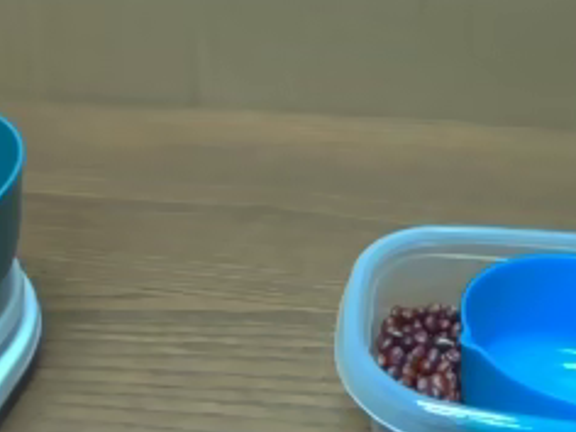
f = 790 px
- What is the distance between the camera and the spot at pixel (x=308, y=54)? No need to be exact.
- About 0.61 meters.
- What is the distance between the camera and the spot at pixel (x=137, y=93)? No need to be exact.
- About 0.65 meters.
- What is the distance between the camera and the spot at pixel (x=486, y=201)? No need to be exact.
- About 0.52 meters.
- What is the distance between the camera and the spot at pixel (x=560, y=274)? No need to be exact.
- About 0.33 meters.
- What is the distance between the camera and the spot at pixel (x=216, y=96)? No need to be exact.
- About 0.64 meters.
- What is the distance between the camera and the spot at pixel (x=477, y=298)? No need to be exact.
- About 0.31 meters.
- How far off is the spot at pixel (x=13, y=267) from whoever took this picture? No need to be exact.
- Somewhere near 0.37 meters.
